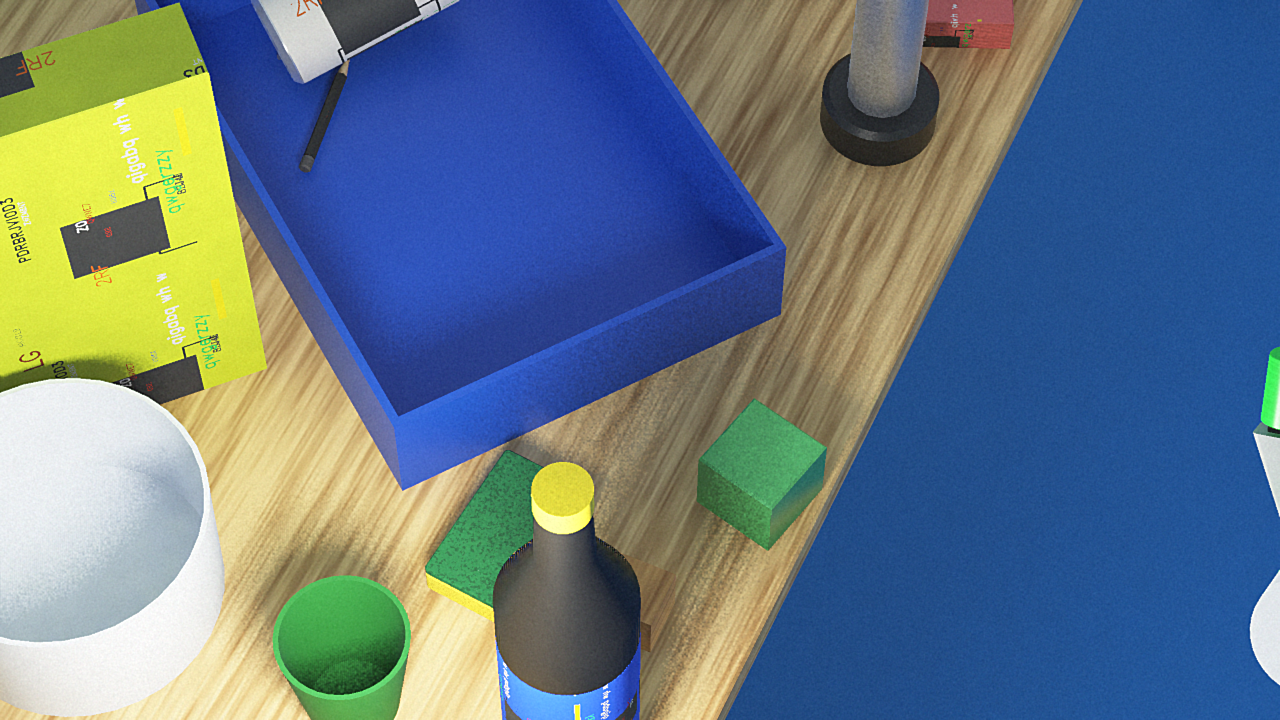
(1) how far is the pencil at column 324, row 118 from the cup at column 344, row 648 in real life
A) 27 centimeters
B) 38 centimeters
Solution: B)
(2) The bottle at column 567, row 613 and the pencil at column 324, row 118: which one is nearer to the camera?
A) the bottle
B) the pencil
Solution: A)
(3) Distance, the point at column 241, row 265 to the bottle at column 567, row 613?
A) 24 centimeters
B) 11 centimeters
C) 35 centimeters
D) 16 centimeters
Solution: C)
